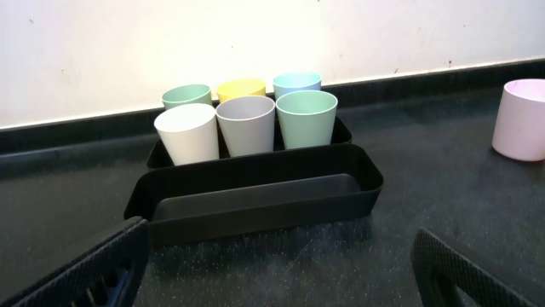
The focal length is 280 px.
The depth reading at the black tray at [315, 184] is 33.2 centimeters.
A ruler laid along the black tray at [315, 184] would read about 26.2 centimeters.
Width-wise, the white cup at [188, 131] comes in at 6.4 centimeters.
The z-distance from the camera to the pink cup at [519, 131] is 33.4 centimeters.
